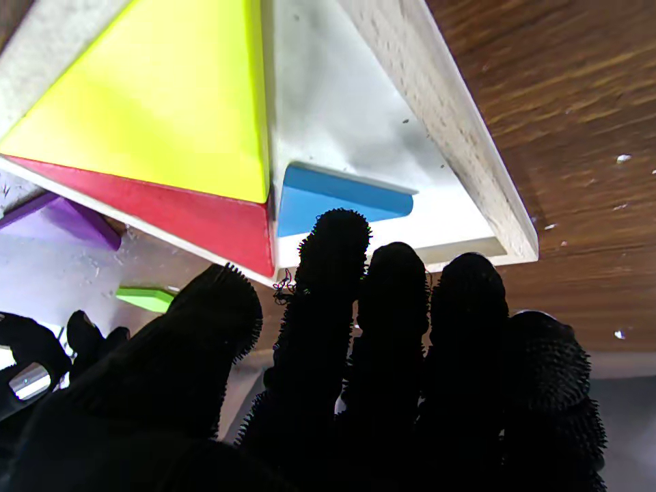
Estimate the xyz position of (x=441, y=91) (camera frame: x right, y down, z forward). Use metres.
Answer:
(0.026, -0.035, 0.085)

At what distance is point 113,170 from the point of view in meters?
0.14

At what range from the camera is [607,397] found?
1.086 ft

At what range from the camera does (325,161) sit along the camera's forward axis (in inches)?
5.03

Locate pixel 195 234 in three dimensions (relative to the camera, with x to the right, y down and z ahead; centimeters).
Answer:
(-6.5, -0.5, 19.2)

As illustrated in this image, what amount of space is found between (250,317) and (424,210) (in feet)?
0.28

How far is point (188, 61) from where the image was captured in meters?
0.09

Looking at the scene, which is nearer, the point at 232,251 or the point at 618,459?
the point at 232,251

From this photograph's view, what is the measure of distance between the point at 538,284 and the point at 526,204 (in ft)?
0.31

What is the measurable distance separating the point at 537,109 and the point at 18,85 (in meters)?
0.14

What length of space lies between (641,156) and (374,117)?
81 mm

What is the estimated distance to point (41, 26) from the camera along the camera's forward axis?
90 mm

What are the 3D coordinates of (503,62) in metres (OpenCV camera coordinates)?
(0.041, -0.043, 0.086)

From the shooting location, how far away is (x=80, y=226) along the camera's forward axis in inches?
7.96

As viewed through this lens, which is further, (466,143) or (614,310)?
(614,310)

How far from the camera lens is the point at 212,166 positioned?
13.1 cm

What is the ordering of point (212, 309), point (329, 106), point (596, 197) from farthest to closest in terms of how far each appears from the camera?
point (596, 197), point (329, 106), point (212, 309)

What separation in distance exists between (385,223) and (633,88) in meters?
0.09

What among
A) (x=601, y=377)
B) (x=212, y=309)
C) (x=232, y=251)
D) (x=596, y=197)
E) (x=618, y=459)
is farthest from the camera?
(x=601, y=377)

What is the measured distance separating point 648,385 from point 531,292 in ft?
0.71

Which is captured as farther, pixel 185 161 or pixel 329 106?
pixel 185 161

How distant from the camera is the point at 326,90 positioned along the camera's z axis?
9.8 centimetres

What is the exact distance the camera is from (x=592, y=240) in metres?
0.15
